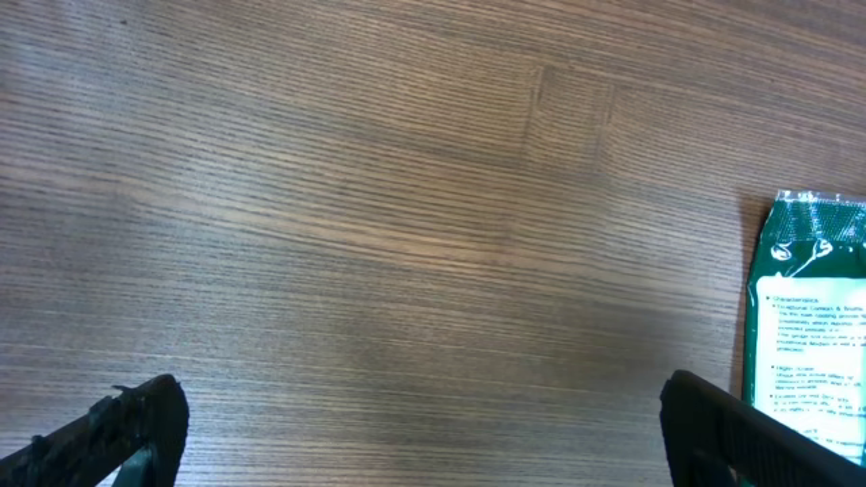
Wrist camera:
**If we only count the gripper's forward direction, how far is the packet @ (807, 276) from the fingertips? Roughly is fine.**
approximately 5 inches

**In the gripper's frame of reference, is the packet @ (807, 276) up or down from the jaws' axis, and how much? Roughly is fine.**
2 inches down

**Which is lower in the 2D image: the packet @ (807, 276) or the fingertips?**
the fingertips

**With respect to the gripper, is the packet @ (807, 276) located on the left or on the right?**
right

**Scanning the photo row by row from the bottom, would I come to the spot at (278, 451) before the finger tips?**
yes

